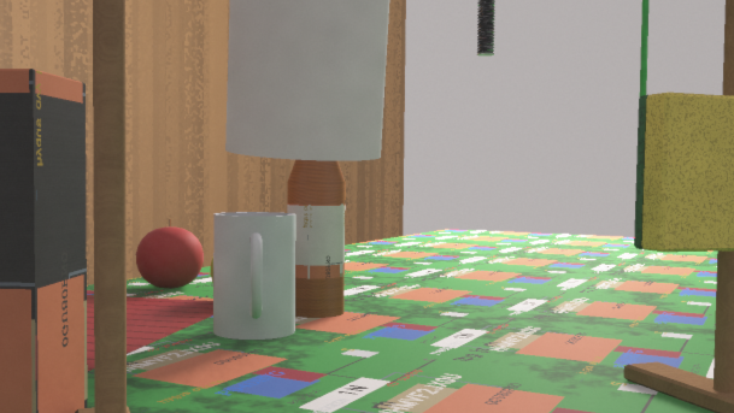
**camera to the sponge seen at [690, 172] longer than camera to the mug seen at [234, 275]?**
no

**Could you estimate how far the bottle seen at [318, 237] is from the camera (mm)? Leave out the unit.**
833

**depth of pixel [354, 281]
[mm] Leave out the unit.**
1122

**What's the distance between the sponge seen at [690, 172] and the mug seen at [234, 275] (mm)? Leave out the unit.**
394

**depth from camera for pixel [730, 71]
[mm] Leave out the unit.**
518

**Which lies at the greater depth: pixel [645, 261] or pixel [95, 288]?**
pixel [645, 261]

